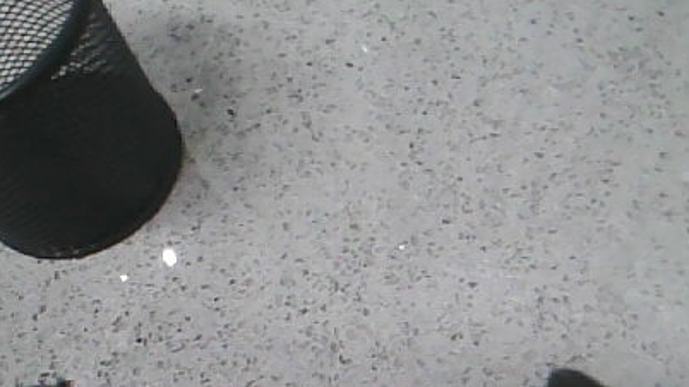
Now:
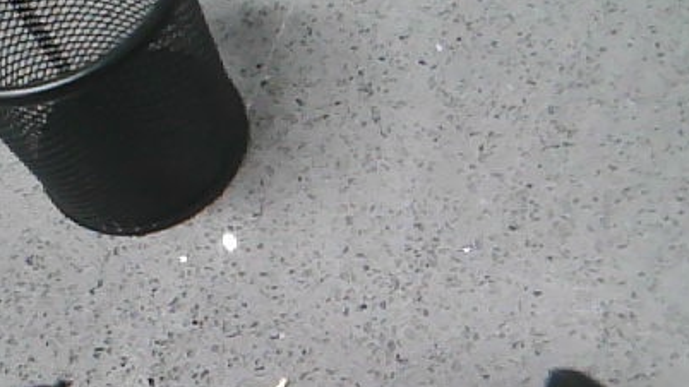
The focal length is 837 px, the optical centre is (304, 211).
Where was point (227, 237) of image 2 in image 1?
[166, 252]
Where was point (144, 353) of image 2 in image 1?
[90, 375]
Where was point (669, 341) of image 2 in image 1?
[602, 321]
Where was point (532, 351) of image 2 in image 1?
[470, 342]
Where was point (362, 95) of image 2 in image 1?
[292, 101]
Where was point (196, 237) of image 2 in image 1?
[136, 255]
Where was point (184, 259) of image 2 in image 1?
[125, 278]
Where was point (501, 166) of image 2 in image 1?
[431, 162]
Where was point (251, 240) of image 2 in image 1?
[190, 254]
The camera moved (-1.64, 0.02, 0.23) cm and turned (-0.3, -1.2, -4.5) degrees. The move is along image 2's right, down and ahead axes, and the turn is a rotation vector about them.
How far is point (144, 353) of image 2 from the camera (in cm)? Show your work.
Same point in image 1: (90, 375)
Lens distortion: small
With the camera's turn undone = (90, 375) rotated by (0.3, 1.2, 4.5) degrees = (97, 353)
Disparity in x = 97 − 144 = -47 px
Pixels from centre = 97 − 304 = -207 px
Depth = (focal length × move right − pixels from centre × move ahead) / disparity = (837 × (-1.64) − (-207) × 0.23) / (-47) = (-1372.68 − (-47.61)) / (-47) = -1325.07 / (-47) = 28.2 cm
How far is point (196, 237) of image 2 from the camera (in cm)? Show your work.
Same point in image 1: (136, 255)
Lens distortion: small
With the camera's turn undone = (136, 255) rotated by (0.3, 1.2, 4.5) degrees = (151, 238)
Disparity in x = 151 − 196 = -45 px
Pixels from centre = 151 − 304 = -153 px
Depth = (focal length × move right − pixels from centre × move ahead) / disparity = (837 × (-1.64) − (-153) × 0.23) / (-45) = (-1372.68 − (-35.19)) / (-45) = -1337.49 / (-45) = 29.7 cm
